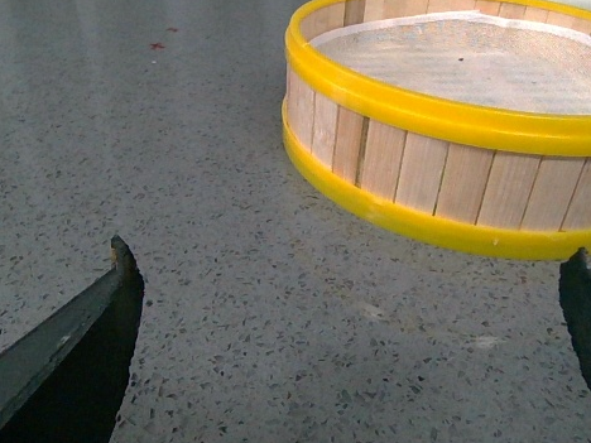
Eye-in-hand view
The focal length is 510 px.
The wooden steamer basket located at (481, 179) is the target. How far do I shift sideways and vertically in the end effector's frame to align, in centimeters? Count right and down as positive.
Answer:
6.4, 3.5
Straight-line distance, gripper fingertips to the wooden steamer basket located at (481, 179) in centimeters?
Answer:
12.1
